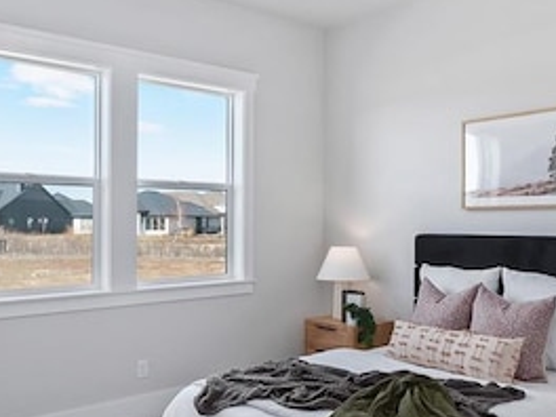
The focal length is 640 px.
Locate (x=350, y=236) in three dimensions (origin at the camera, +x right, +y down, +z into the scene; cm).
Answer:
(57, 22, 498)

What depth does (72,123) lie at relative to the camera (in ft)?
13.1

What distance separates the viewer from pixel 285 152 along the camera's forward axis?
16.3 ft

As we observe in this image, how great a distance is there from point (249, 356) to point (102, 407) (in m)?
1.17

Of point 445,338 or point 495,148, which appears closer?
point 445,338

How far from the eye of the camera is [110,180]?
160 inches

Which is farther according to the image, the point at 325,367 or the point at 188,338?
the point at 188,338

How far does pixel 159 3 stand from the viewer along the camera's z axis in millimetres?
4267

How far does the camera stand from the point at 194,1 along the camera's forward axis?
445 cm

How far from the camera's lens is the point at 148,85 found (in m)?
4.34

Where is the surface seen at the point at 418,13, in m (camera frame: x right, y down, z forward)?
(0.98, -1.36, 4.48)

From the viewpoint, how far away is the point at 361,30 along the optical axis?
16.2 feet

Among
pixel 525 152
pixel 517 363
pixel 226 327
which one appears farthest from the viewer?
pixel 226 327

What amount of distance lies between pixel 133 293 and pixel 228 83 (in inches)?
63.8

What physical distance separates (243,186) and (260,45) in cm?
106

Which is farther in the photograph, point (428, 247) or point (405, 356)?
point (428, 247)

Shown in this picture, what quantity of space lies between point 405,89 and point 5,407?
3.26 m

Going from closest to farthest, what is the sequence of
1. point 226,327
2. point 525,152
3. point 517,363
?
point 517,363 → point 525,152 → point 226,327

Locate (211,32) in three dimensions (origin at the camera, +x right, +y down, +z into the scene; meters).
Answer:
(-0.46, -1.23, 4.54)

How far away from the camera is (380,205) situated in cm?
474

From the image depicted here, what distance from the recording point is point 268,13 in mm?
4848

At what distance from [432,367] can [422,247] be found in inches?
47.9

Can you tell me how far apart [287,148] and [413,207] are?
1.10 m
